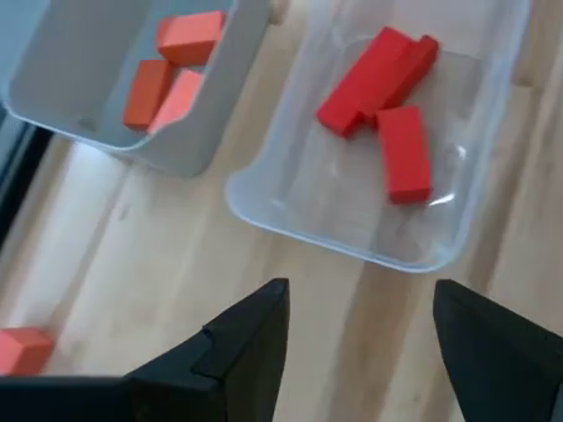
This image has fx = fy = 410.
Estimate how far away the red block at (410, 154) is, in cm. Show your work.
True span ~ 2.8 cm
Endpoints: (385, 159), (427, 152)
Apparent span = sqrt((427 - 385)**2 + (159 - 152)**2) = 43 px
Depth = focal length * true span / apparent span = 410 * 2.8 / 43 = 26.7 cm
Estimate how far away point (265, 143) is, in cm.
33.6
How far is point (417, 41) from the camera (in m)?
0.306
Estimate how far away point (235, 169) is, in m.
0.337
